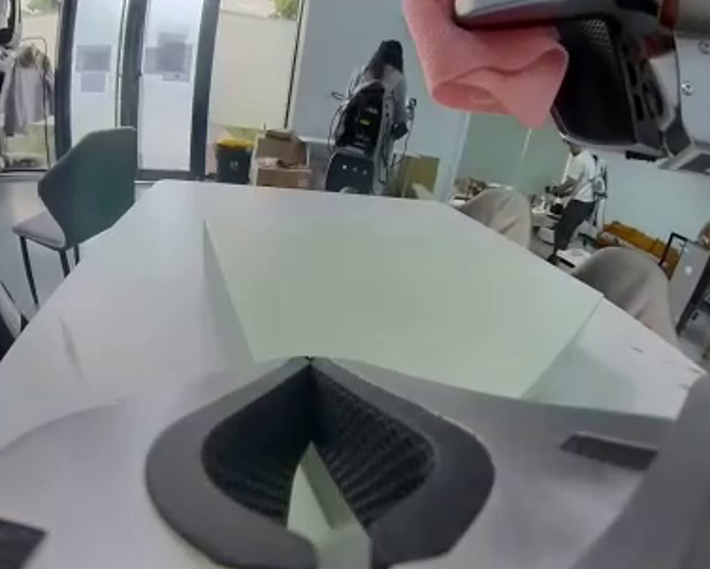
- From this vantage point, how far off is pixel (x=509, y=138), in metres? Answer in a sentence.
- The depth of pixel (x=509, y=138) is 3.953 m.
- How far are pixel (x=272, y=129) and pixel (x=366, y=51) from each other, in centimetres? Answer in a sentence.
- The vector from pixel (x=272, y=129) to pixel (x=366, y=51) has a length of 139.2 cm.
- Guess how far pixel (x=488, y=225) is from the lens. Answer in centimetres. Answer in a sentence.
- In camera coordinates, pixel (x=488, y=225) has a depth of 126.9 cm.
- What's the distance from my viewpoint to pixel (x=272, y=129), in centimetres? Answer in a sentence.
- Looking through the camera, pixel (x=272, y=129) is about 242.3 cm away.
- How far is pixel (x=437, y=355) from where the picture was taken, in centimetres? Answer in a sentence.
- The z-distance from the camera to pixel (x=437, y=355) is 24.2 cm.
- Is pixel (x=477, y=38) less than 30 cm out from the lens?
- Yes.
